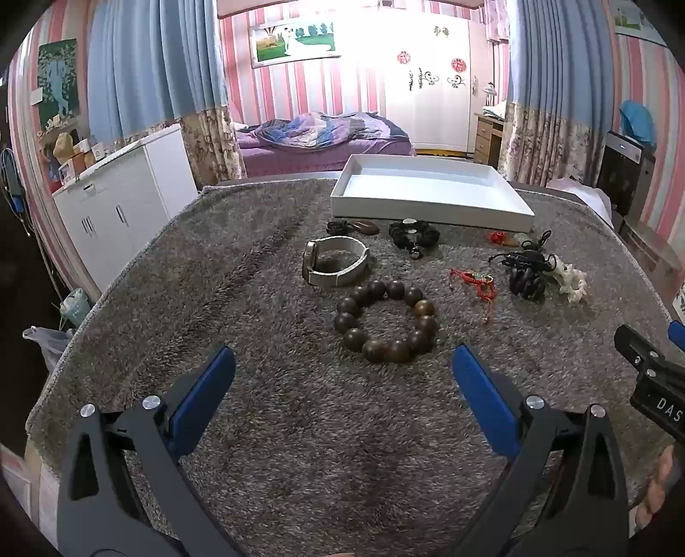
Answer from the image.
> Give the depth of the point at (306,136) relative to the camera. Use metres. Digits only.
2.138
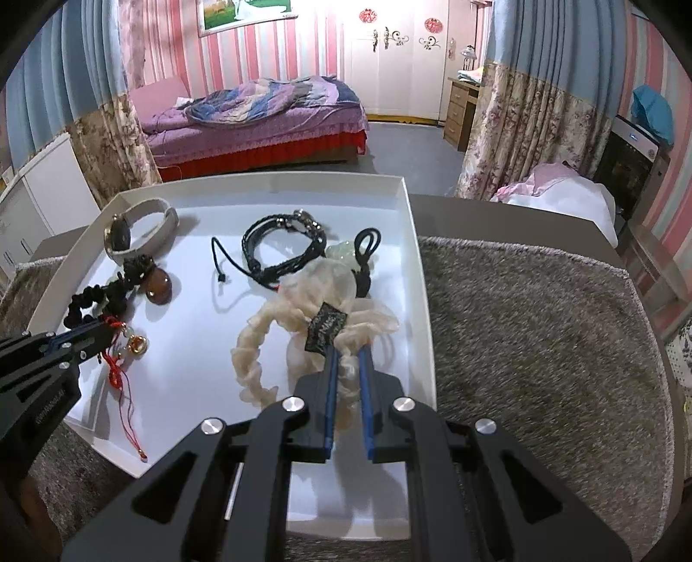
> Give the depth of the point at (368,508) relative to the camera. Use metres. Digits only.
0.094
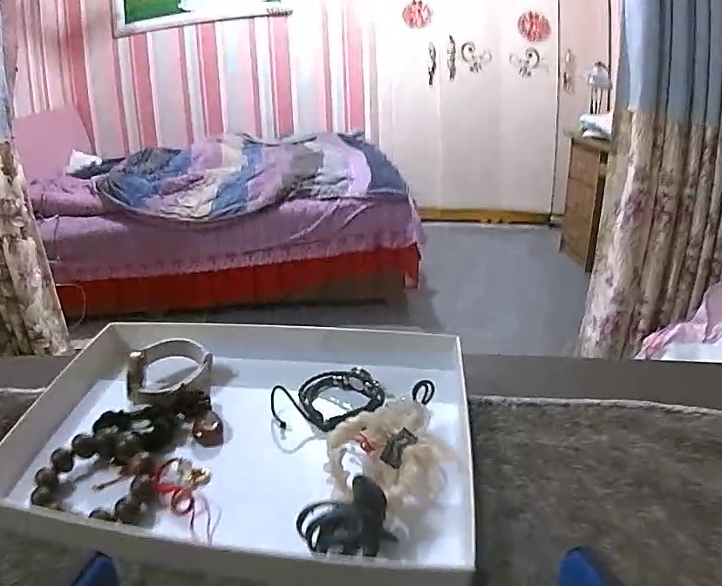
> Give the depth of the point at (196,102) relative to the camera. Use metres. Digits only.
3.774
